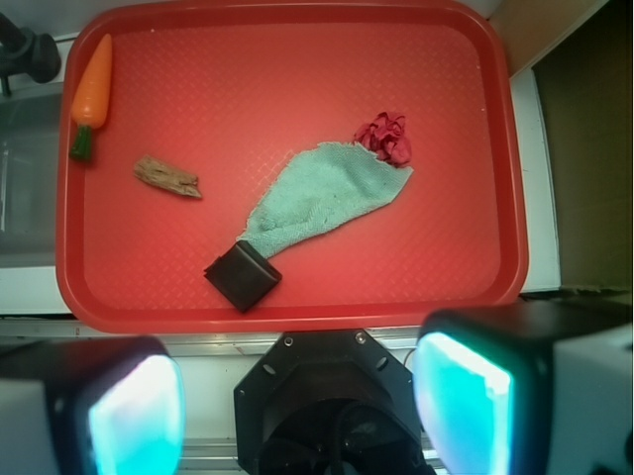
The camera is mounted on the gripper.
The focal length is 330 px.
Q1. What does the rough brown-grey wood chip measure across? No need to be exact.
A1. about 2 cm

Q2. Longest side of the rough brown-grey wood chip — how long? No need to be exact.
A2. about 6 cm

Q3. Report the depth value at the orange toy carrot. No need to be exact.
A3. about 27 cm

